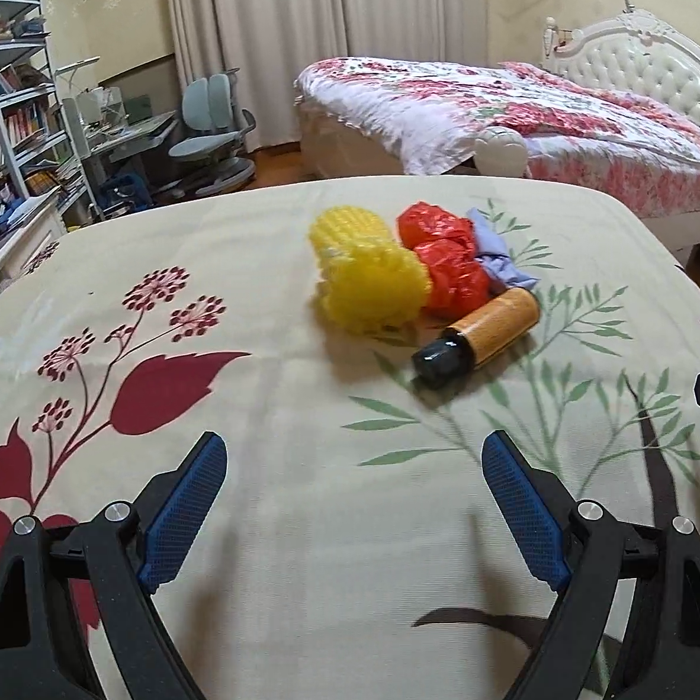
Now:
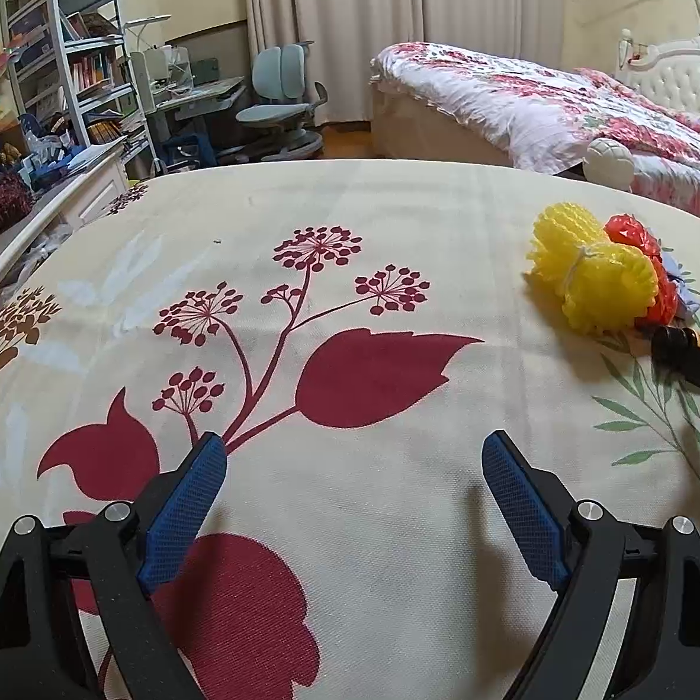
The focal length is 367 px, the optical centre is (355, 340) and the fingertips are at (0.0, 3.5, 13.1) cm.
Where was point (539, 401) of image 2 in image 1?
[286, 404]
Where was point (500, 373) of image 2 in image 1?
[256, 382]
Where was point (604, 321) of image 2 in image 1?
[377, 317]
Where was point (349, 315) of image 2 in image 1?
[157, 345]
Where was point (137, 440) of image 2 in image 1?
[22, 455]
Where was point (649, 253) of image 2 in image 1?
[436, 238]
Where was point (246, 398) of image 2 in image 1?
[82, 417]
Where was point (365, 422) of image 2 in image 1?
[148, 430]
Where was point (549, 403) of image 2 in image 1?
[296, 406]
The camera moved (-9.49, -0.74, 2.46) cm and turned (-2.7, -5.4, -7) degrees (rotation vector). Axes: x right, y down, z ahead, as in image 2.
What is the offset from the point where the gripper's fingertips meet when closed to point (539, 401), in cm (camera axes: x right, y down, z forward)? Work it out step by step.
Same point in image 1: (286, 404)
Lens distortion: too large to triangulate
Estimated depth ≈ 13.9 cm
Right of the camera ≈ 7.7 cm
Down from the camera ≈ 2.5 cm
From the fingertips = (right, down, depth) − fingertips = (7.7, 2.5, 13.9) − (0.0, 3.5, 13.1) = (7.7, -1.0, 0.8) cm
Would closing now pinch that exact spot? no
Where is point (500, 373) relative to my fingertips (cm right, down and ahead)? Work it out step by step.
Same point in image 1: (256, 382)
Lens distortion: small
Corrected for the turn = (256, 382) rotated by (2.7, 5.4, 7) degrees = (289, 354)
Parallax in x = 289 − 500 = -211 px
Pixels from centre = 289 − 355 = -66 px
Depth = (focal length × move right − pixels from centre × move ahead) / parallax = (367 × (-9.49) − (-66) × 2.46) / (-211) = (-3482.83 − (-162.36)) / (-211) = -3320.47 / (-211) = 15.7 cm
Right of the camera ≈ 6.6 cm
Down from the camera ≈ 1.5 cm
From the fingertips = (right, down, depth) − fingertips = (6.6, 1.5, 15.7) − (0.0, 3.5, 13.1) = (6.6, -2.0, 2.6) cm
Would closing now pinch that exact spot? no
